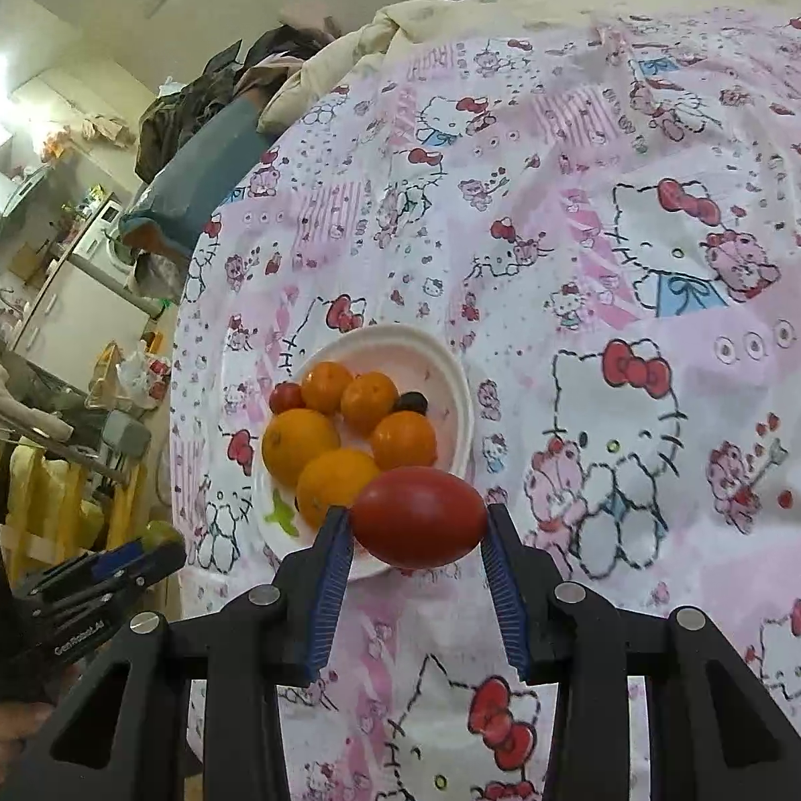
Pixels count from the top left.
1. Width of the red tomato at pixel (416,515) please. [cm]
3.9 centimeters
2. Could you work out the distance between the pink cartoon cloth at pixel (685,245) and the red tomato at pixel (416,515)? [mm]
263 millimeters
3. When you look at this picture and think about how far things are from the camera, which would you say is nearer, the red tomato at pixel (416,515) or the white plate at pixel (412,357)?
the red tomato
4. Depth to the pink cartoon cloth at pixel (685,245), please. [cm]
22.7 centimeters
